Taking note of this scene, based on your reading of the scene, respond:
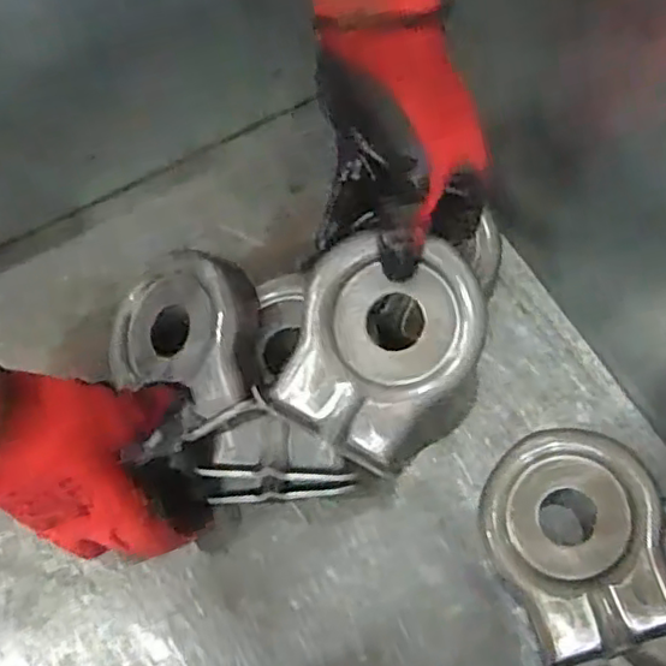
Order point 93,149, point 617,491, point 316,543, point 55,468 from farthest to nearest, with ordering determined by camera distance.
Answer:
point 93,149, point 316,543, point 617,491, point 55,468

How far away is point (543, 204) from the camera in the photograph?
43.4 cm

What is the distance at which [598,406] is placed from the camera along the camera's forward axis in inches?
17.67

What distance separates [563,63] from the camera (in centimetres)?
35.6

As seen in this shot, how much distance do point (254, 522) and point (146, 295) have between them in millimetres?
151

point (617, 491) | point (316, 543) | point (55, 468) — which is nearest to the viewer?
point (55, 468)

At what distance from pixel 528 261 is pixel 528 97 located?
4.98 inches

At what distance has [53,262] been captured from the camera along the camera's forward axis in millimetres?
505

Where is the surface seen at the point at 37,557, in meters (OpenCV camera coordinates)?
(-0.168, 0.129, 0.429)

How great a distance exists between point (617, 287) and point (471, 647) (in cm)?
21.7

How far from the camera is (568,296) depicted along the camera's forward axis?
454 millimetres

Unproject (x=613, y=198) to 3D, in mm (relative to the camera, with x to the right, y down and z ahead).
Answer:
(145, -69, 369)

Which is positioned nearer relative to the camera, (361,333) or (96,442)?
(96,442)

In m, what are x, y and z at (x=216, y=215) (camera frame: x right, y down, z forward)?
(-0.079, -0.080, 0.507)

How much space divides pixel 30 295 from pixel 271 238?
164 mm

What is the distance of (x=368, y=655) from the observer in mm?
403

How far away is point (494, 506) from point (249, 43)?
31.6cm

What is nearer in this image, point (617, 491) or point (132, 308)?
point (617, 491)

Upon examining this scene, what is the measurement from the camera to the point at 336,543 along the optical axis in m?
0.429

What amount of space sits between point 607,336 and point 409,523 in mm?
165

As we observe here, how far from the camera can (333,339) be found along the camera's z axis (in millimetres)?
388

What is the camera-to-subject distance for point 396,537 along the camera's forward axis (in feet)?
1.414

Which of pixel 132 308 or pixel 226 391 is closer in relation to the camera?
pixel 226 391
